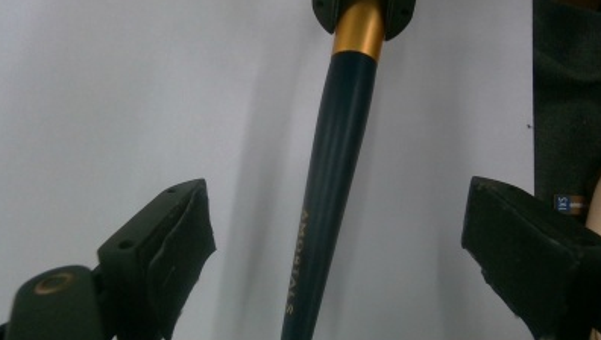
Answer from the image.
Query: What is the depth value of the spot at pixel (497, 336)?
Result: 142 mm
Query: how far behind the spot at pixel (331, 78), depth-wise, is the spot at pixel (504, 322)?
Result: 33 mm
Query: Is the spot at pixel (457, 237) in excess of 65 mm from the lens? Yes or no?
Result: Yes
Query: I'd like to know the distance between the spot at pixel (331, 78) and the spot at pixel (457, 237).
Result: 98 mm
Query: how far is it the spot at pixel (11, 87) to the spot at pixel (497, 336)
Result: 253 mm
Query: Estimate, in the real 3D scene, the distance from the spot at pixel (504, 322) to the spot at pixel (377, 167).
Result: 89 mm
